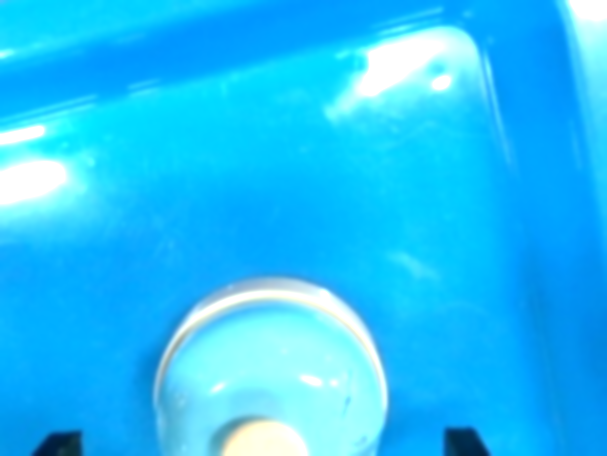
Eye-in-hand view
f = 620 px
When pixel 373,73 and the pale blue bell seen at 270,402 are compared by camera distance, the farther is pixel 373,73.
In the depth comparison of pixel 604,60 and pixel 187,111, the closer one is pixel 604,60.
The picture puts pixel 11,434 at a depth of 18 cm.
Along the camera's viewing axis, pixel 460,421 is 18 cm out.
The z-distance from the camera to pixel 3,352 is 18 cm.
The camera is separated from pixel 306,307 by 16 cm.
